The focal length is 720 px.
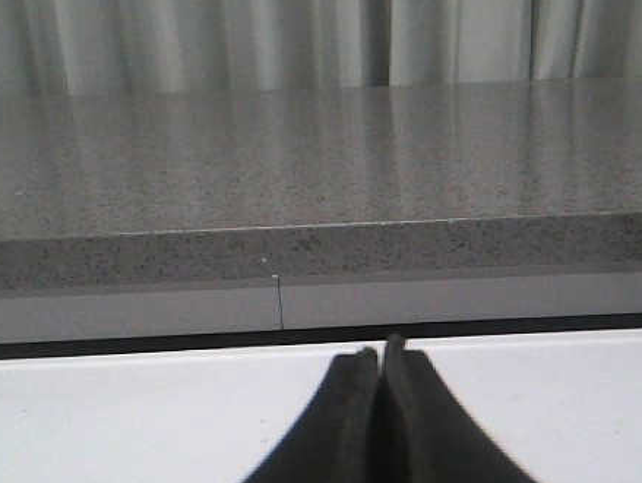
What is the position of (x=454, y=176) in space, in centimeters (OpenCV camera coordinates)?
(11.4, -5.6, 60.6)

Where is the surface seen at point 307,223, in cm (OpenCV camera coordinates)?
(-0.9, -1.3, 51.7)

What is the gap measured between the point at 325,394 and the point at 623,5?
1159mm

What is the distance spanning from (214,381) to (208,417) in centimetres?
4.4

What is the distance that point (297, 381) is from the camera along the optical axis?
502 millimetres

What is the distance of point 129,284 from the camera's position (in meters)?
0.537

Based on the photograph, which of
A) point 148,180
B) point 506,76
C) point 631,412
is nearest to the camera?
point 631,412

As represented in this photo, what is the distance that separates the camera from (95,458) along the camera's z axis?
17.31 inches

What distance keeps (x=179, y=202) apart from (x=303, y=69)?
2.005ft

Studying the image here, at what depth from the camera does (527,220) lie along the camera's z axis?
499 mm

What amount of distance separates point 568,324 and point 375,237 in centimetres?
17.0

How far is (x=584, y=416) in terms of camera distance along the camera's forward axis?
437 mm

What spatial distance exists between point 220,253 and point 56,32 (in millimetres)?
756

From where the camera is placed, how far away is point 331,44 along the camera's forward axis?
1.115 m

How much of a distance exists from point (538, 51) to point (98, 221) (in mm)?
781

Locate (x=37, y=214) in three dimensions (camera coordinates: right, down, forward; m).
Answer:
(-0.218, -0.021, 0.577)

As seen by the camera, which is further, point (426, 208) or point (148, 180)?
point (148, 180)

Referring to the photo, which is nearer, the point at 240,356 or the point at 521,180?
the point at 240,356

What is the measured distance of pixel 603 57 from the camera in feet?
3.611

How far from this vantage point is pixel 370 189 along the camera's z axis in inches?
23.00

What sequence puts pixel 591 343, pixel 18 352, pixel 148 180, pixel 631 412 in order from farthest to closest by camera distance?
pixel 148 180, pixel 18 352, pixel 591 343, pixel 631 412

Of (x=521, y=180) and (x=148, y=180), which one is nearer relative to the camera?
(x=521, y=180)

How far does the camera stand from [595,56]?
1091 mm
